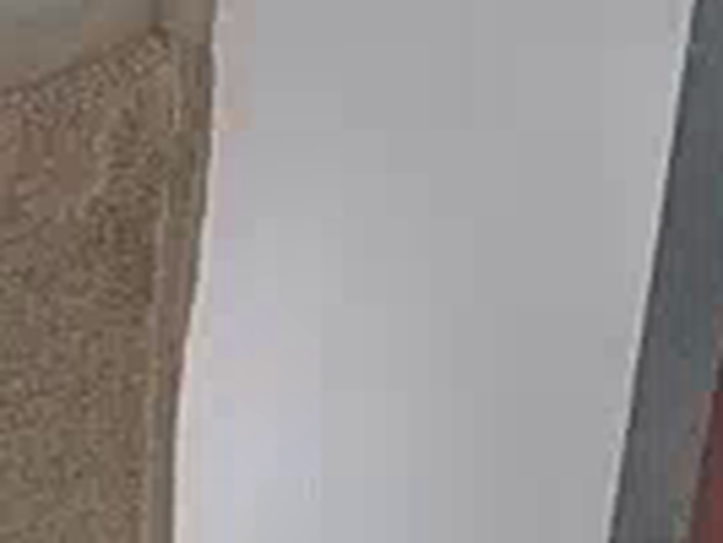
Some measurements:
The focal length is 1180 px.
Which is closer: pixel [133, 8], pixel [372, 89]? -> Pixel [133, 8]
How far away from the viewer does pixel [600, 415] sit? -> 42.1cm
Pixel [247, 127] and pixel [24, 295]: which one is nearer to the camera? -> Pixel [24, 295]
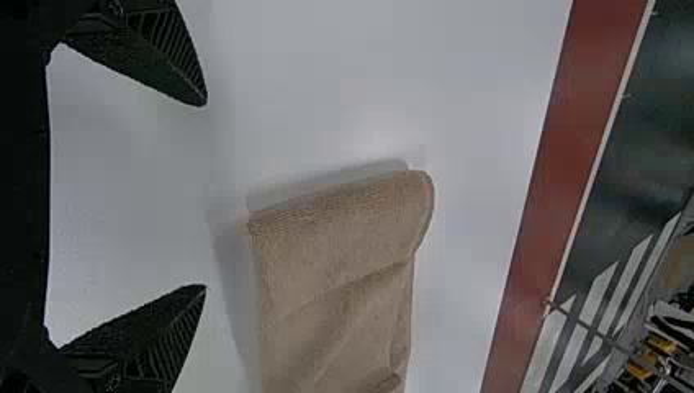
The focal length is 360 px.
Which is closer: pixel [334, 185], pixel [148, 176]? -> Pixel [148, 176]
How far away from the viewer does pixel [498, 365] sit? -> 313.0cm
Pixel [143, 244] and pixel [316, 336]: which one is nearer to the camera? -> Pixel [143, 244]
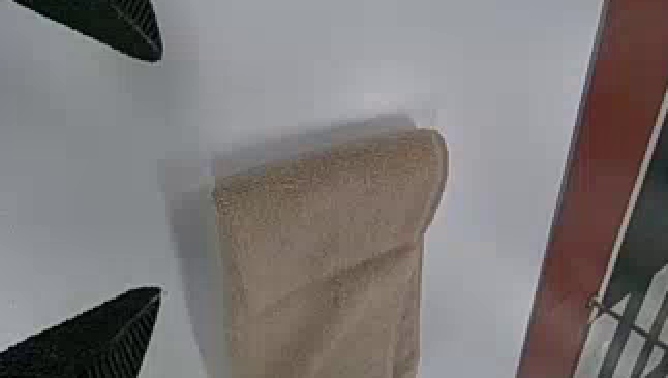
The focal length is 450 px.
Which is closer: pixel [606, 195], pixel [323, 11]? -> Pixel [323, 11]
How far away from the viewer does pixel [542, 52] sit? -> 37.8cm
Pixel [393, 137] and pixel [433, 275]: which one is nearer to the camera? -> Pixel [393, 137]
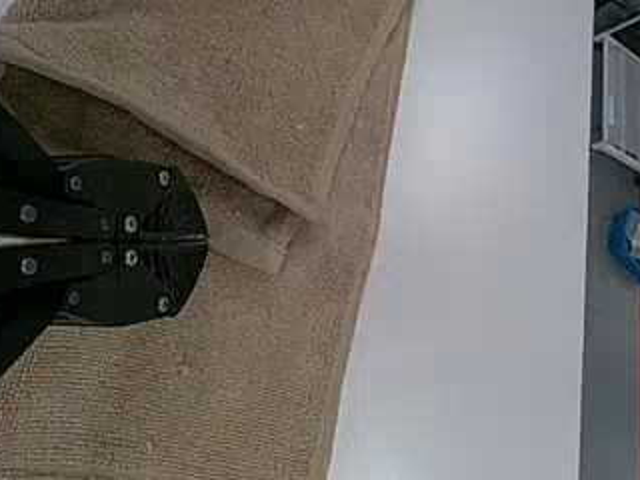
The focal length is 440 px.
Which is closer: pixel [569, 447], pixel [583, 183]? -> Pixel [569, 447]
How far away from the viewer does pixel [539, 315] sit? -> 31.9cm
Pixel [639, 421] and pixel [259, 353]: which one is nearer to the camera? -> Pixel [259, 353]
